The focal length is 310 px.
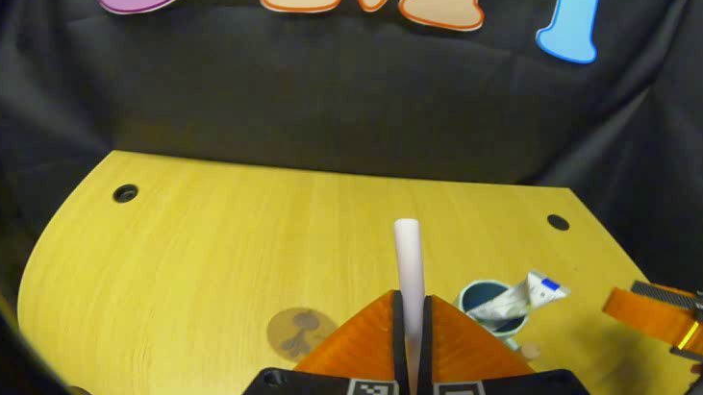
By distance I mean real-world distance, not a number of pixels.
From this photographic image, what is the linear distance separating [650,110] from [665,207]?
0.947ft

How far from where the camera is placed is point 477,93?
1.537 feet

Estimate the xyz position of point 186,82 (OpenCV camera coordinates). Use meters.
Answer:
(-0.285, -0.202, 0.425)

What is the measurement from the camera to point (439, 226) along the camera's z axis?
20.06 inches

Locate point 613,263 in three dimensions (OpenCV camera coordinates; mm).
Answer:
(505, 170, 436)

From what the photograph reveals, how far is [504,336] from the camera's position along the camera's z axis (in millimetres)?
248

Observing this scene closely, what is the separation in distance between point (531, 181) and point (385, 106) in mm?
407

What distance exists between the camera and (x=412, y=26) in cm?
38.4

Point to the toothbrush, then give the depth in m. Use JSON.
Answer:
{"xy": [408, 260], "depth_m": 0.131}

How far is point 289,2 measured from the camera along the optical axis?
350 mm

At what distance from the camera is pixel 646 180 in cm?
49.2

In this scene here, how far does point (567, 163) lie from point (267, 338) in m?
0.719

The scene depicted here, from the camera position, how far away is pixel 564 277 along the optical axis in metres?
0.419

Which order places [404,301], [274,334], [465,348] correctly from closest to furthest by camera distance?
[465,348], [404,301], [274,334]

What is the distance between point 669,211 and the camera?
45.5cm

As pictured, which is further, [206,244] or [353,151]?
[353,151]

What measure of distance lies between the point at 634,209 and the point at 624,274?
264 millimetres

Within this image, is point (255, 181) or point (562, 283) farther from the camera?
point (255, 181)

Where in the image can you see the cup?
(487,296)
